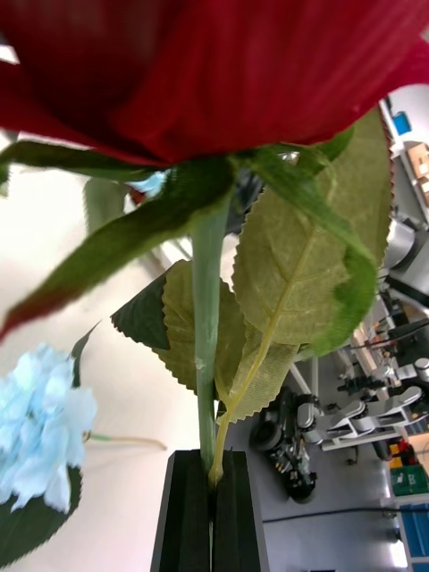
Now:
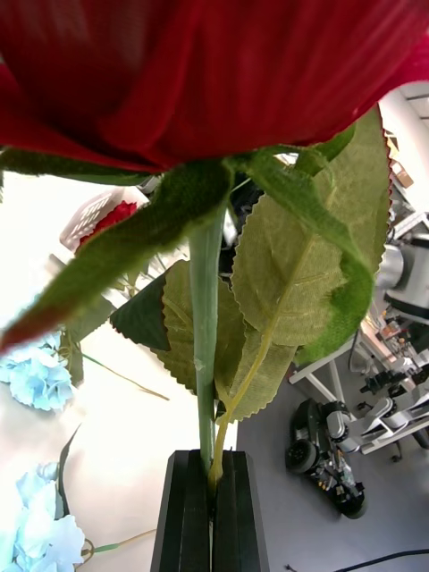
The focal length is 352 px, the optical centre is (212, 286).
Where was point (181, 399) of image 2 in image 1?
hidden
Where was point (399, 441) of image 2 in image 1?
[359, 446]
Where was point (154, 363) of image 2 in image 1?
hidden
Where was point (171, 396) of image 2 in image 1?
hidden
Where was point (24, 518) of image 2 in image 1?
[43, 382]
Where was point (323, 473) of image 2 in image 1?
[283, 456]
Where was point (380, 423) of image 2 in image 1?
[347, 423]
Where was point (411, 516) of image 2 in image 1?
[351, 515]
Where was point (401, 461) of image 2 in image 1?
[355, 465]
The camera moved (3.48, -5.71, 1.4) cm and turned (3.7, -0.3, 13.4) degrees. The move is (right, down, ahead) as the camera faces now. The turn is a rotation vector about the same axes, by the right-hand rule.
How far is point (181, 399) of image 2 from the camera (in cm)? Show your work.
Match in image 1: hidden, so can't triangulate
Depth by eye ≈ 65.5 cm
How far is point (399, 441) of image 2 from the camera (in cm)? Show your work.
Match in image 1: (359, 446)
Lens distortion: small
With the camera's turn undone = (359, 446) rotated by (-3.7, 0.3, -13.4) degrees = (402, 434)
Parallax in y = 434 - 441 = -7 px, too small to triangulate
Depth by eye ≈ 377.5 cm
